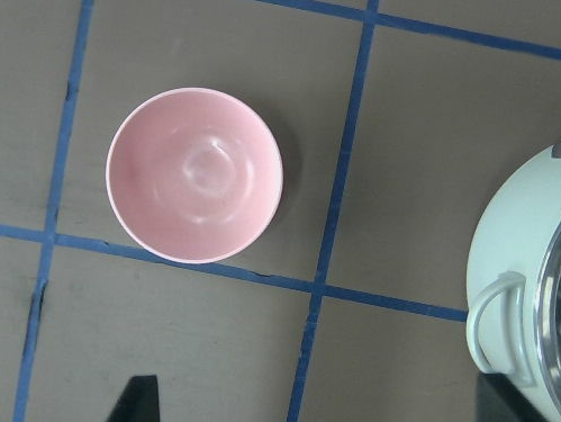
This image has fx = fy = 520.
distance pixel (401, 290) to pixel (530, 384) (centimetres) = 14
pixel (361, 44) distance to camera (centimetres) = 44
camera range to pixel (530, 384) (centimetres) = 34
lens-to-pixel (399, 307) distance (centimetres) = 46
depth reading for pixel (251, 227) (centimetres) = 41
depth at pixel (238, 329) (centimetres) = 46
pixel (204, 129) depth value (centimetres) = 43
